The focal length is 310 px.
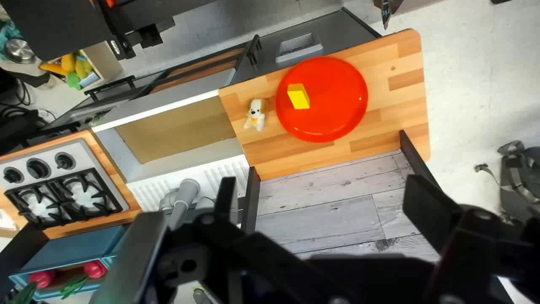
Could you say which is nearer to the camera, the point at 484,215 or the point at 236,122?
the point at 484,215

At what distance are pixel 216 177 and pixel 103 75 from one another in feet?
2.227

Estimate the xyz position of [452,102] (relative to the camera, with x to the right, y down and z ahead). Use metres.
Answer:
(0.729, -0.204, 1.243)

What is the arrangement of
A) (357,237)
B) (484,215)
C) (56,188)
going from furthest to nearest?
(56,188) → (357,237) → (484,215)

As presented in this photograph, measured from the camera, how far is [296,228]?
0.601 m

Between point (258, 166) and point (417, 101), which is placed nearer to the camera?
point (417, 101)

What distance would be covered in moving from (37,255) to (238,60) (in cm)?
83.6

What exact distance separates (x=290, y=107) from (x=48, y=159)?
66.1 centimetres

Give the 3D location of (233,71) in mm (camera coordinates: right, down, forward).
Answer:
(-92, -198, 753)

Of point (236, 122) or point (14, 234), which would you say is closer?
point (236, 122)

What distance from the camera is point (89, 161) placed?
31.91 inches

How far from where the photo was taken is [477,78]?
3.892ft

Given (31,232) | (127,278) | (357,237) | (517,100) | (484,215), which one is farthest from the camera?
(517,100)

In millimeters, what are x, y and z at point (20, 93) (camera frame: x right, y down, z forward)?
(-1073, -256, 1330)

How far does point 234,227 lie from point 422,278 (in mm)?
59

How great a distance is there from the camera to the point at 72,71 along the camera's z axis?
112.3 cm

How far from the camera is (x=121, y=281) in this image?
8.1 cm

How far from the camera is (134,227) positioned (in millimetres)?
103

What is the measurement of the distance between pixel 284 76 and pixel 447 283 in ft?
1.867

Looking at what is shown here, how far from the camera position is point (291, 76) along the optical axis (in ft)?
1.991

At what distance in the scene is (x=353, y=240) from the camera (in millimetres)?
533

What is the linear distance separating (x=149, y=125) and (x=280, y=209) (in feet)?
1.347

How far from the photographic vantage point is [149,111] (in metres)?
0.709
